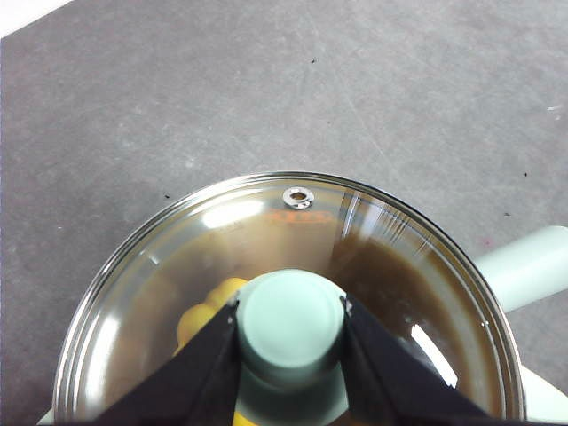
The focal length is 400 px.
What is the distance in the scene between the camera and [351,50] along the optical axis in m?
0.457

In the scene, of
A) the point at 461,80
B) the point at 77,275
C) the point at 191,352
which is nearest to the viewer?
the point at 191,352

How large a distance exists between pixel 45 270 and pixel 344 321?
0.934 ft

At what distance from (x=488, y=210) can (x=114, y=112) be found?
0.359 meters

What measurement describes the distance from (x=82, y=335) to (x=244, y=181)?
3.34 inches

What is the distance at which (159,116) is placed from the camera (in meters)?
0.392

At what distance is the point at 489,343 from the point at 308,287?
8.0cm

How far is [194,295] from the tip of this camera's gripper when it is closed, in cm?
5.5

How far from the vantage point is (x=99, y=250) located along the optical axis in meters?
0.317

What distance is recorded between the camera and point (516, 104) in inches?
16.60

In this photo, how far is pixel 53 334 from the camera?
0.929ft

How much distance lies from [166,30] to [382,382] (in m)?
0.479

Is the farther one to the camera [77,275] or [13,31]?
[13,31]

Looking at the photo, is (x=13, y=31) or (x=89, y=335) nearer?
(x=89, y=335)

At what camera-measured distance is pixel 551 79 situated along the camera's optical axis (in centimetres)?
44.3

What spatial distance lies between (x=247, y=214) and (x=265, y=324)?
76 mm

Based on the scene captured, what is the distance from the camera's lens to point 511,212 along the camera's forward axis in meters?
0.352

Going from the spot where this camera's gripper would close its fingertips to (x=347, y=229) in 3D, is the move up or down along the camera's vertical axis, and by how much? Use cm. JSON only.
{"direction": "up", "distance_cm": 2.3}

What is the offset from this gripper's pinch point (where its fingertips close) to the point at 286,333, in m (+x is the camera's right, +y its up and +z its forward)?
(-0.002, -0.001, -0.021)

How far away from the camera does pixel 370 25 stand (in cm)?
48.3

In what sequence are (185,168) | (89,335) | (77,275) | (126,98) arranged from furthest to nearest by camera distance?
(126,98) → (185,168) → (77,275) → (89,335)

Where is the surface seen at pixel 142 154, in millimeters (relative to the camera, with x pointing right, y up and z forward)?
(-135, 53, 368)

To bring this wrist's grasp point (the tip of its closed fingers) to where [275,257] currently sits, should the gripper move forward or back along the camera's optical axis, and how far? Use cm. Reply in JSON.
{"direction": "forward", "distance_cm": 4.6}

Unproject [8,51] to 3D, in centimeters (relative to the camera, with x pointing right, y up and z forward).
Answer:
(-30.6, 17.6, 43.5)

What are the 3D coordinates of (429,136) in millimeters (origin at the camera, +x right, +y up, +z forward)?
(136, 75, 395)

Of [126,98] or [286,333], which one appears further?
[126,98]

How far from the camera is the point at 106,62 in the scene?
1.410 feet
